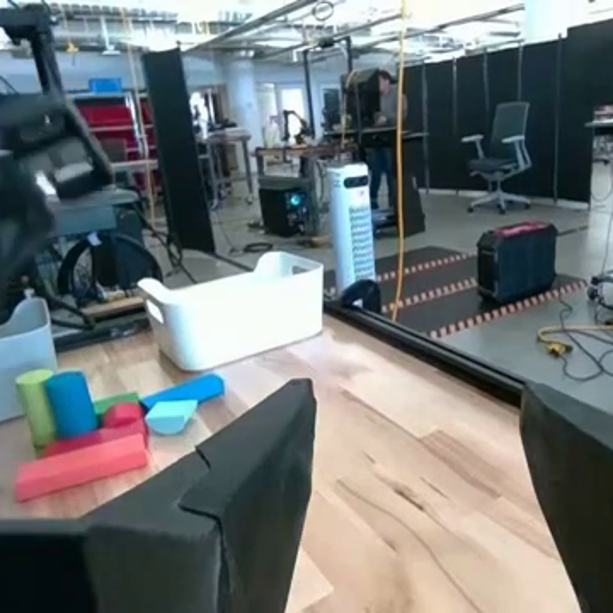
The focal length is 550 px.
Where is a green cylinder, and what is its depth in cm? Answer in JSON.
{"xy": [29, 382], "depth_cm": 45.3}
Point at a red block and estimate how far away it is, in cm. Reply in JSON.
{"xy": [116, 457], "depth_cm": 42.4}
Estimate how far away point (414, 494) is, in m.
0.38
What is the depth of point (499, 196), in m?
5.33
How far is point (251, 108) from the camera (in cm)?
519.5
